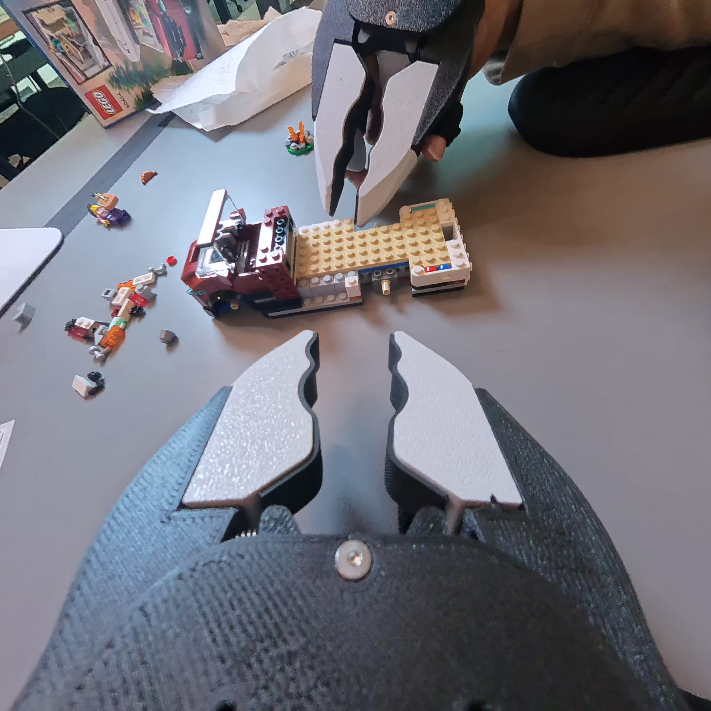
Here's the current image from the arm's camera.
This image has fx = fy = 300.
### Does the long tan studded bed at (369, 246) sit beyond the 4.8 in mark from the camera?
yes

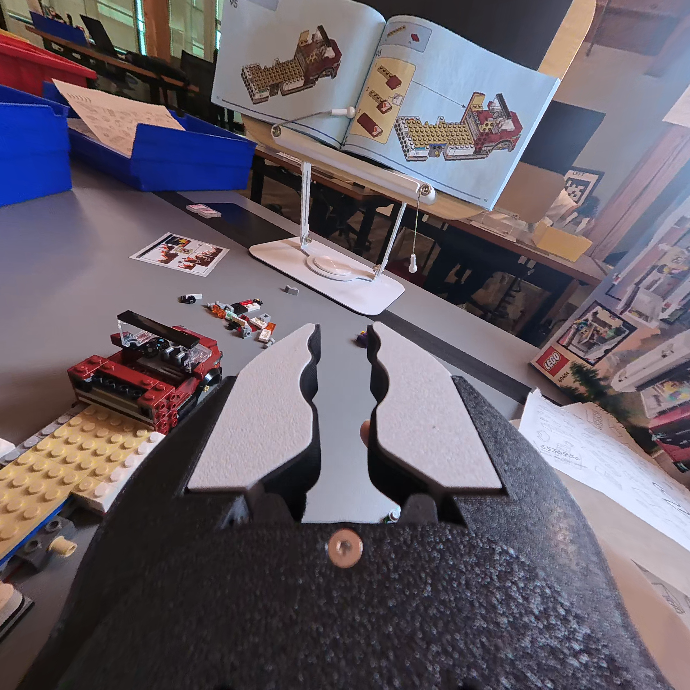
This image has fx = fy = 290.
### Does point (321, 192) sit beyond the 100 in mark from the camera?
no

